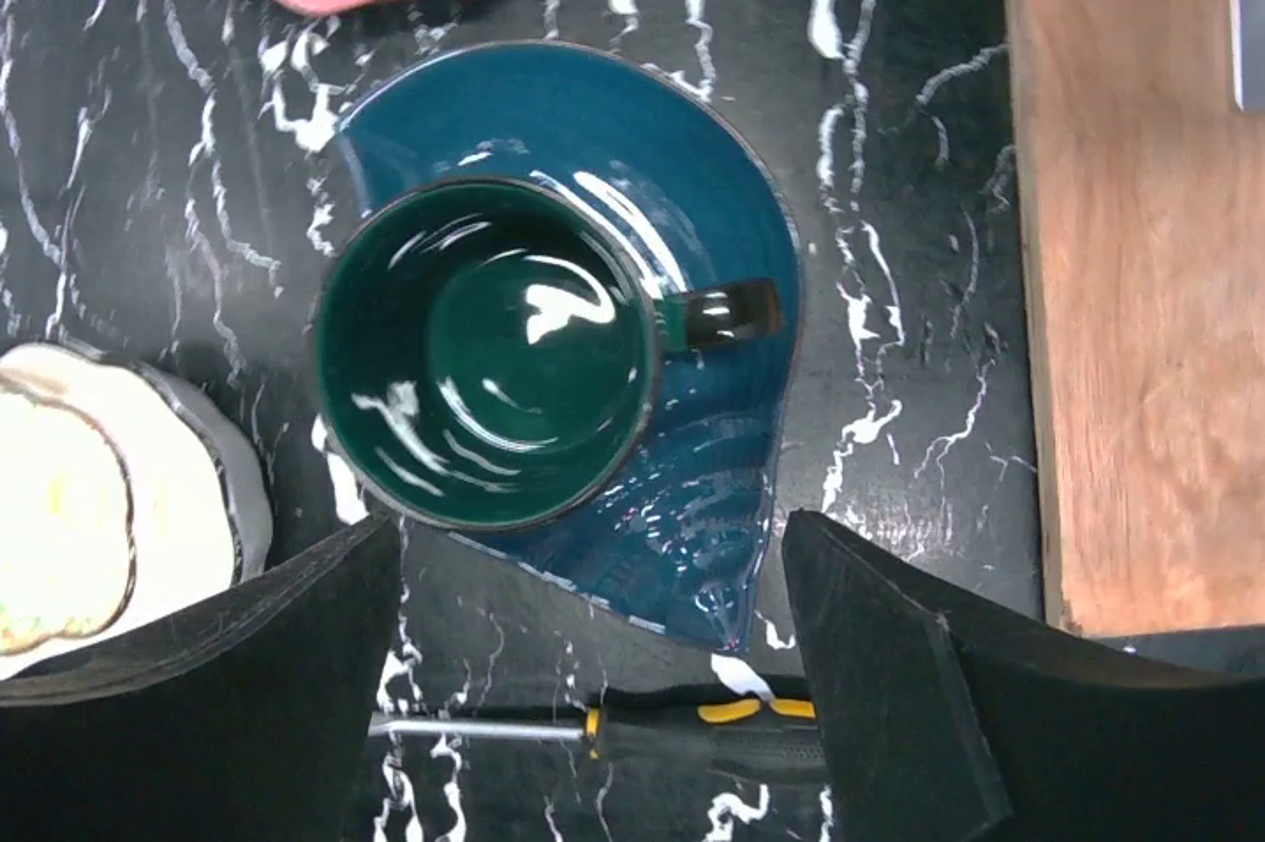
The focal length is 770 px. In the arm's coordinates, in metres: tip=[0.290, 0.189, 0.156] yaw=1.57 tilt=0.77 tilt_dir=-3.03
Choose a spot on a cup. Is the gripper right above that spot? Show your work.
Cup: pixel (495, 333)
Where the gripper would land: (588, 484)
Gap right in the image ≈ -0.040 m
Gap up in the image ≈ 0.039 m
Image right, in the arm's axes = (cos(yaw), sin(yaw)) = (cos(1.57), sin(1.57)) = (0.001, 1.000)
Image up, in the arm's axes = (-sin(yaw), cos(yaw)) = (-1.000, 0.001)
Move = gap right × image right + gap up × image up = -0.040 × (0.001, 1.000) + 0.039 × (-1.000, 0.001) = (-0.039, -0.040) m
New position = tip + move = (0.290, 0.189) + (-0.039, -0.040) = (0.251, 0.149) m
Length of the move = √((-0.039)² + (-0.040)²) = 0.056 m
Lined up (within 0.02 m)? 0.056 ≥ 0.02, so no
